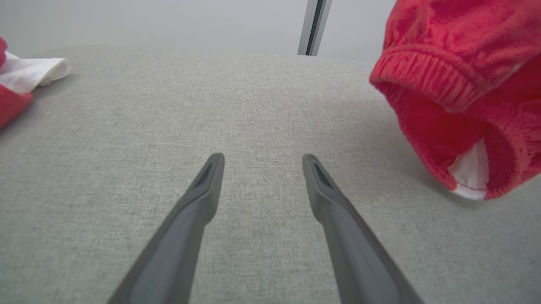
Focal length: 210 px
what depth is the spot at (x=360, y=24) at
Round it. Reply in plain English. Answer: I'd estimate 64 cm.
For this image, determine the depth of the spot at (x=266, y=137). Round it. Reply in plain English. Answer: 19 cm or so.
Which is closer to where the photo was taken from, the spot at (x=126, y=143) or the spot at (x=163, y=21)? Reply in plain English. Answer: That's the spot at (x=126, y=143).
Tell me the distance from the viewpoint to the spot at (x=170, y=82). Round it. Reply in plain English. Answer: I'd say 25 cm.
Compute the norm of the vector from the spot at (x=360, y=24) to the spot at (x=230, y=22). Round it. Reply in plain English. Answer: Approximately 40 cm.
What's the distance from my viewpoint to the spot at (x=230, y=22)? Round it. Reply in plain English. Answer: Looks like 60 cm.
